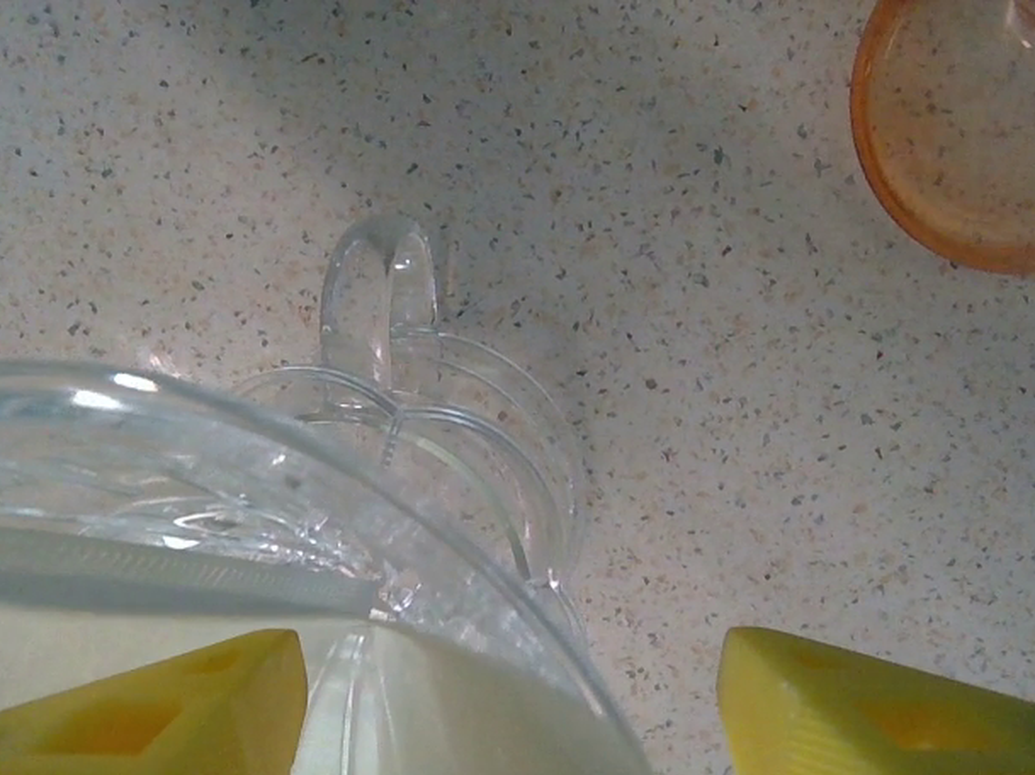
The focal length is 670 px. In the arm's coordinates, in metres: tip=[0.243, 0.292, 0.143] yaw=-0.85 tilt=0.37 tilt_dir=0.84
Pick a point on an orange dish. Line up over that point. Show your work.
Orange dish: pixel (957, 138)
Going straight down, the gripper lands at: (525, 480)
Offset right in the picture ≈ 0.134 m
Offset up in the picture ≈ 0.107 m
Picture right, in the arm's axes = (cos(yaw), sin(yaw)) = (cos(-0.85), sin(-0.85)) = (0.660, -0.751)
Picture up, in the arm's axes = (-sin(yaw), cos(yaw)) = (0.751, 0.660)
Move = offset right × picture right + offset up × picture up = 0.134 × (0.660, -0.751) + 0.107 × (0.751, 0.660) = (0.169, -0.030) m
Goal = tip + move = (0.243, 0.292) + (0.169, -0.030) = (0.412, 0.262) m
Length of the move = √(0.169² + (-0.030)²) = 0.172 m
Lined up before the move (within 0.02 m)? 0.172 ≥ 0.02, so no
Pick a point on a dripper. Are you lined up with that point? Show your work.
Dripper: pixel (381, 493)
Going straight down, the gripper lands at: (525, 480)
Offset right in the picture ≈ -0.050 m
Offset up in the picture ≈ -0.005 m
Picture right, in the arm's axes = (cos(yaw), sin(yaw)) = (cos(-0.85), sin(-0.85)) = (0.660, -0.751)
Picture up, in the arm's axes = (-sin(yaw), cos(yaw)) = (0.751, 0.660)
Move = offset right × picture right + offset up × picture up = -0.050 × (0.660, -0.751) + (-0.005) × (0.751, 0.660) = (-0.037, 0.034) m
Goal = tip + move = (0.243, 0.292) + (-0.037, 0.034) = (0.206, 0.326) m
Length of the move = √((-0.037)² + 0.034²) = 0.050 m
Lined up (within 0.02 m)? 0.050 ≥ 0.02, so no
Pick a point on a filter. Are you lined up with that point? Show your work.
Filter: pixel (466, 733)
Going straight down, the gripper lands at: (525, 480)
Offset right in the picture ≈ -0.021 m
Offset up in the picture ≈ -0.086 m
Picture right, in the arm's axes = (cos(yaw), sin(yaw)) = (cos(-0.85), sin(-0.85)) = (0.660, -0.751)
Picture up, in the arm's axes = (-sin(yaw), cos(yaw)) = (0.751, 0.660)
Move = offset right × picture right + offset up × picture up = -0.021 × (0.660, -0.751) + (-0.086) × (0.751, 0.660) = (-0.078, -0.041) m
Goal = tip + move = (0.243, 0.292) + (-0.078, -0.041) = (0.165, 0.251) m
Length of the move = √((-0.078)² + (-0.041)²) = 0.088 m
Lined up (within 0.02 m)? 0.088 ≥ 0.02, so no
